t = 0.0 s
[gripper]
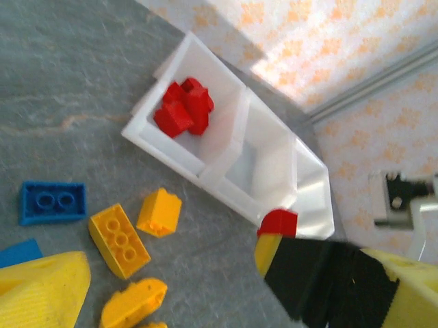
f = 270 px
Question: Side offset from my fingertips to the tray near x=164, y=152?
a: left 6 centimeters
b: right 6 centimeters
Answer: a

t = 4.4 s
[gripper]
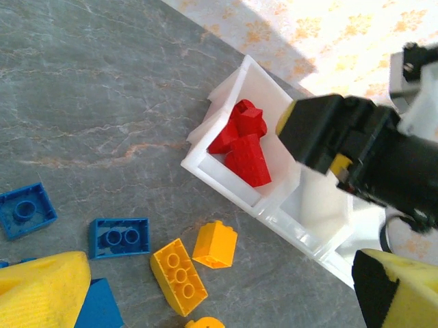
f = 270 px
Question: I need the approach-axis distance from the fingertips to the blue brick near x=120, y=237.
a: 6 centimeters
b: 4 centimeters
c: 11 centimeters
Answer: c

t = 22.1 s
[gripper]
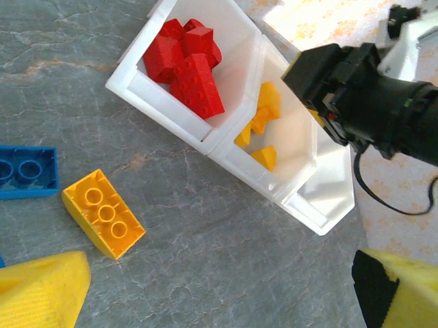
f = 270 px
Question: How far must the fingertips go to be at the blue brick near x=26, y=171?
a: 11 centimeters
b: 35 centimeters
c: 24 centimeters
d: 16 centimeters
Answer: d

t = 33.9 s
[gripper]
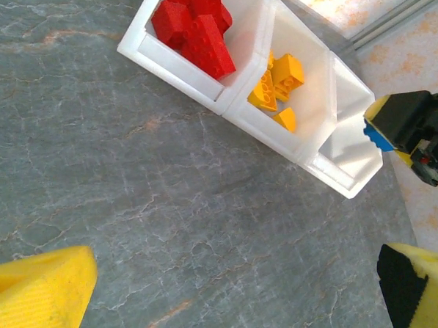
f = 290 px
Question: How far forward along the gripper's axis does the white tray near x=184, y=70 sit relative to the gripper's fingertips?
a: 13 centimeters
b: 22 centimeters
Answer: b

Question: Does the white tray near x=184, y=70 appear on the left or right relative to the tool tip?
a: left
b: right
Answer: a

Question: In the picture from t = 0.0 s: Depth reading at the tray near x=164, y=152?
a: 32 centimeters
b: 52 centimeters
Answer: a

